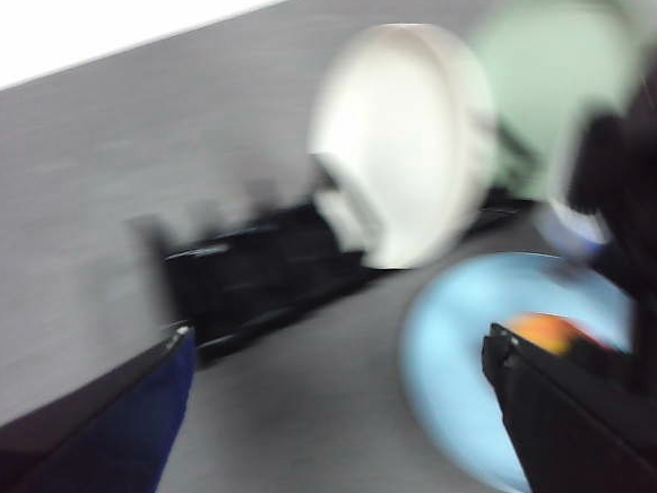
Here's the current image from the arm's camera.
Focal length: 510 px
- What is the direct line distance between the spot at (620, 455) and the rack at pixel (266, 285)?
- 40.4 cm.
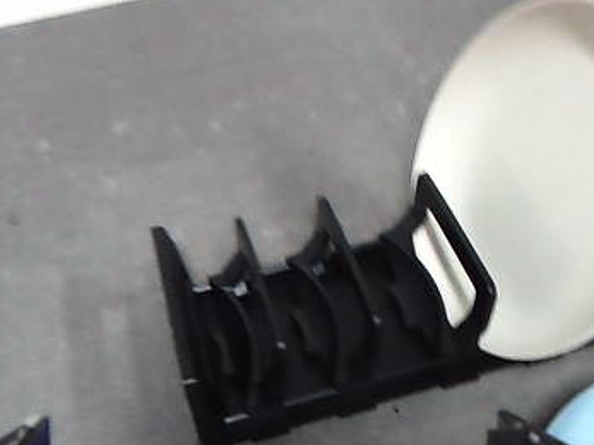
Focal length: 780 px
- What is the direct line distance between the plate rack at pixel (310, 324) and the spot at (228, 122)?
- 23.6 cm.
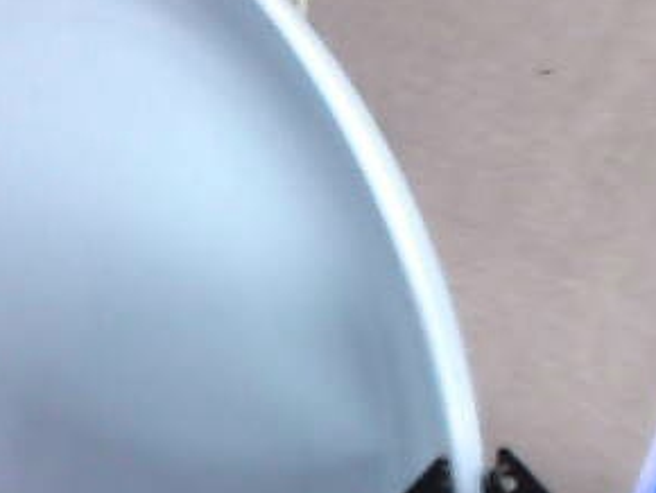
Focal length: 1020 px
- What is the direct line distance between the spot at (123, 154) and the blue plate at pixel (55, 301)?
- 3.1 cm.
